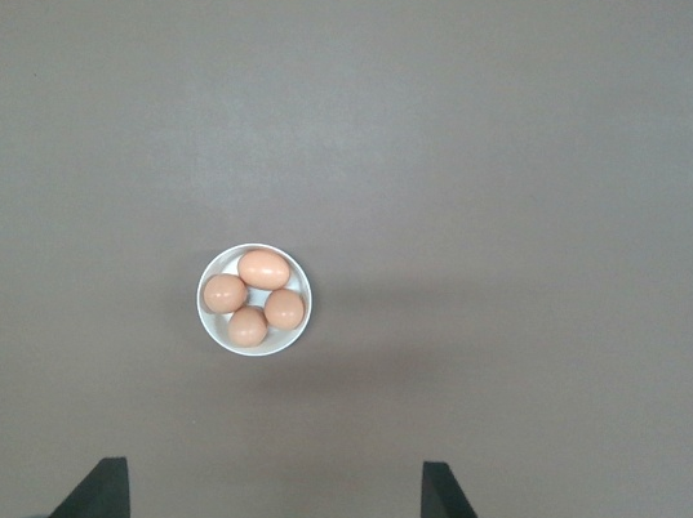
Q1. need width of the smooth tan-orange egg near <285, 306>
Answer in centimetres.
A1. 4.1 centimetres

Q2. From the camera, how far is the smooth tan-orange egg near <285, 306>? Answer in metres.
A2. 0.520 metres

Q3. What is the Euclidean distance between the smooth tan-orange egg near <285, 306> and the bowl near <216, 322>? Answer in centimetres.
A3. 8.0 centimetres

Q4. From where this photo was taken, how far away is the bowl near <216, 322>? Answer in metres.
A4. 0.538 metres

